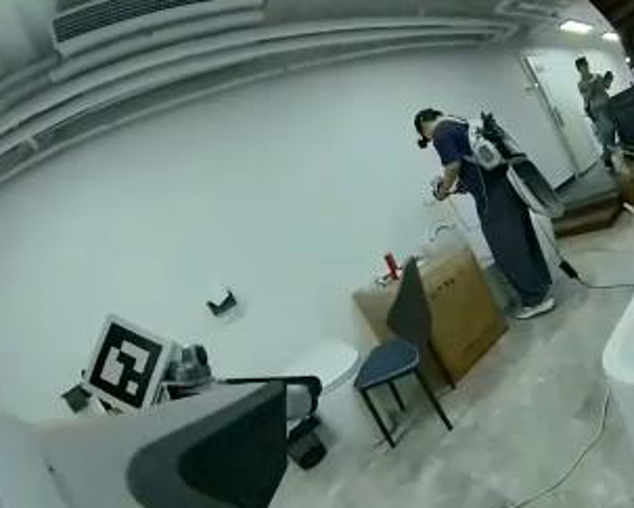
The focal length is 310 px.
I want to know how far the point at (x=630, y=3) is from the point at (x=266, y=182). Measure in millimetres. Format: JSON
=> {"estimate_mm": 4363}
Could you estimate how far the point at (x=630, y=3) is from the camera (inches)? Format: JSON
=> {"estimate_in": 68.8}
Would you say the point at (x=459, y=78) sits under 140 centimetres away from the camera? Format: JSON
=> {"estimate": false}
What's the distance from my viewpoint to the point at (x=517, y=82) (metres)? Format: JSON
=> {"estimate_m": 3.272}
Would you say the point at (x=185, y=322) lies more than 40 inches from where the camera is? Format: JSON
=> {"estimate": true}
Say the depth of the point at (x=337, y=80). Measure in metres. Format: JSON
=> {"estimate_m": 2.597}
